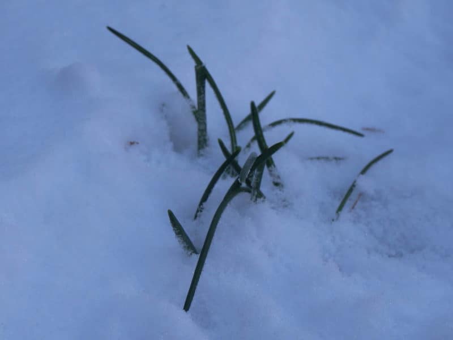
the narrow pointed leaf tip at (157, 62) depth (from camera) ... 41.0cm
the green leaf blade at (181, 234) width ... 0.5cm
the green leaf blade at (181, 234) z distance from camera ... 33.9cm
